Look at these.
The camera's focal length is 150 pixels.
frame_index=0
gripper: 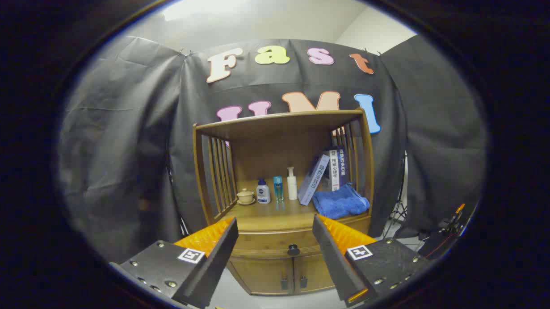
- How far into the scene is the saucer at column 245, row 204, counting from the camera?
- 0.640 metres
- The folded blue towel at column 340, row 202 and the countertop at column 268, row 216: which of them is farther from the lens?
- The countertop
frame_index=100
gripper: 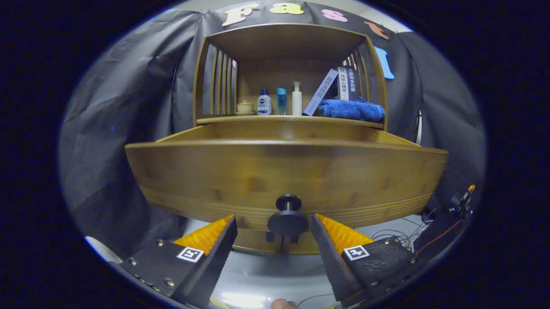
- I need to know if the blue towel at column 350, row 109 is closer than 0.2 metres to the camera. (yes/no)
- No
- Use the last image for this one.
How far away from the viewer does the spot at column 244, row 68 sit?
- 0.628 metres
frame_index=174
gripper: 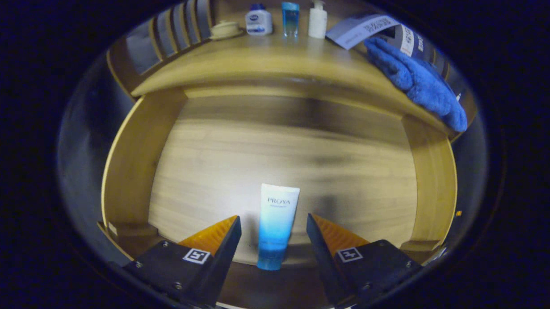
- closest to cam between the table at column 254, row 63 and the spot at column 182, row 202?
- The table at column 254, row 63
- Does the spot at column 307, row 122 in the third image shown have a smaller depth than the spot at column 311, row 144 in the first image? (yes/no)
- Yes
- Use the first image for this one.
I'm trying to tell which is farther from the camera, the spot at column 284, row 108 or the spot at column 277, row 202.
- The spot at column 284, row 108
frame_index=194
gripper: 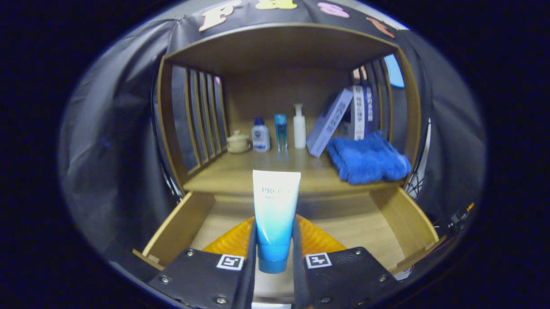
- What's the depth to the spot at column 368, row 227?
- 0.223 metres
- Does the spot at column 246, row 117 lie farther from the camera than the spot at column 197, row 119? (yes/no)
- Yes
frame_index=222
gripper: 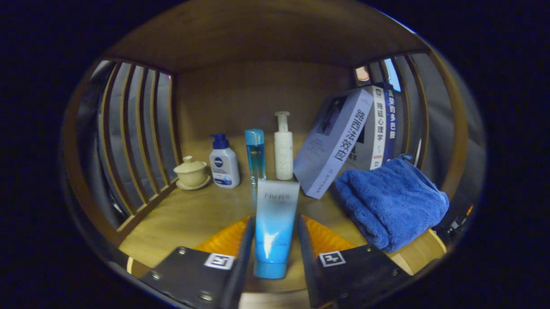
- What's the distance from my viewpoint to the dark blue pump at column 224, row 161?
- 0.272 metres
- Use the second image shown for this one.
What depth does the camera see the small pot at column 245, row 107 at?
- 0.600 metres
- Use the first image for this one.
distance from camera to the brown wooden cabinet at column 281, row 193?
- 0.667 metres
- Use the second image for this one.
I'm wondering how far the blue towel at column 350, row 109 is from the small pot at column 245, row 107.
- 0.438 metres
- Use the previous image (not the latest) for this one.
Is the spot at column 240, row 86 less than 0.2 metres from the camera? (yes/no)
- No
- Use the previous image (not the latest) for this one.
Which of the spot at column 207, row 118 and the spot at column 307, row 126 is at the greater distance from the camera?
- The spot at column 307, row 126
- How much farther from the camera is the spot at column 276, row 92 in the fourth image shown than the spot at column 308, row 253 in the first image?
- 0.126 metres
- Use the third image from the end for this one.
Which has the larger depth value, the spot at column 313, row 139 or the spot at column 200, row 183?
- The spot at column 313, row 139
